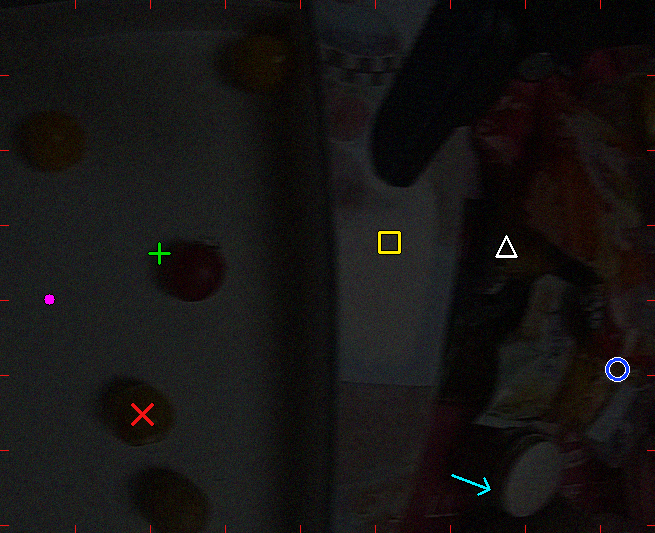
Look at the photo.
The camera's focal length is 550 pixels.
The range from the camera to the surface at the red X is 17.7 cm.
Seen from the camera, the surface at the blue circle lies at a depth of 43.1 cm.
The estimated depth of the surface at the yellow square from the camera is 23.1 cm.
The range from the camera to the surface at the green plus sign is 19.4 cm.
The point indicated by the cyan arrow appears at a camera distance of 44.3 cm.
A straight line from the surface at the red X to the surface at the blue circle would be 41.4 cm long.
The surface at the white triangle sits 40.6 cm from the camera.
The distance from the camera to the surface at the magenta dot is 18.0 cm.
